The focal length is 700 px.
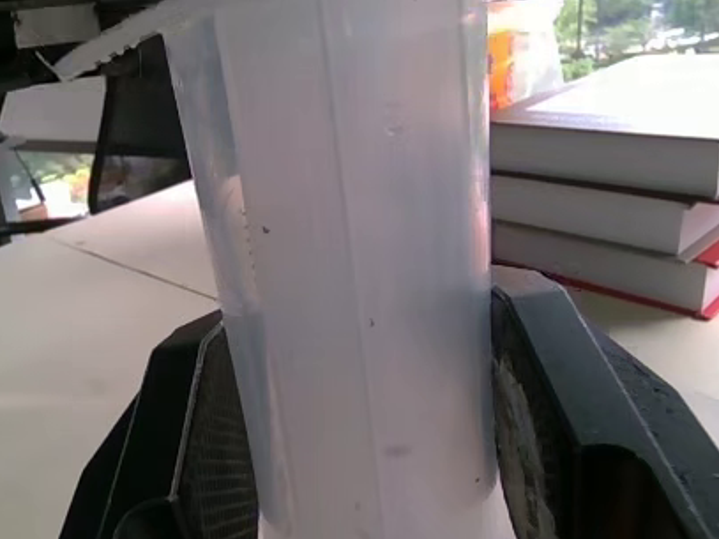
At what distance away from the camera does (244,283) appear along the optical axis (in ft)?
0.26

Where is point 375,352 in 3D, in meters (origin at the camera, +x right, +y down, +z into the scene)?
(0.002, 0.009, 0.081)

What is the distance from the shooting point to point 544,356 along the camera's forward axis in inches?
2.85

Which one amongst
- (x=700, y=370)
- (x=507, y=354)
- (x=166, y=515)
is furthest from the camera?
(x=700, y=370)

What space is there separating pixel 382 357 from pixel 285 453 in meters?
0.02

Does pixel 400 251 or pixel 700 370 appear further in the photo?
pixel 700 370

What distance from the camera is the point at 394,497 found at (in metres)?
0.09

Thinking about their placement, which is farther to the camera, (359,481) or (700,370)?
(700,370)

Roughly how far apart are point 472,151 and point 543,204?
0.37m

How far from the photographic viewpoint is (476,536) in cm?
9.1

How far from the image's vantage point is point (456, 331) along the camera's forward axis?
0.08m

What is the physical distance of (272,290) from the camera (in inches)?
3.08

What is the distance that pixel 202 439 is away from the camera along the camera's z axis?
0.07 metres

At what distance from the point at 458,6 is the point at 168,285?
45.2 cm

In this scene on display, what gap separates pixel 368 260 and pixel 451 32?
25mm

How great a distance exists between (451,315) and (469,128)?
0.069ft

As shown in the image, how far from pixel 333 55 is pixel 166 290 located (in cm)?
44.4

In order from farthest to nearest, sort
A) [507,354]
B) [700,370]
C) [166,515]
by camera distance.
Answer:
1. [700,370]
2. [507,354]
3. [166,515]

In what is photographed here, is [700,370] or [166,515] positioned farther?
[700,370]

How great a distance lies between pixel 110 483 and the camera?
0.06 metres

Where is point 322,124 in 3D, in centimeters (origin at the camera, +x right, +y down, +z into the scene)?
(-0.4, -1.5, 7.3)

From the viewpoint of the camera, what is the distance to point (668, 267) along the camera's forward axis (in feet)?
1.35

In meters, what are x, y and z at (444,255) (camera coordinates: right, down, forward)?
(0.009, -0.002, 0.081)
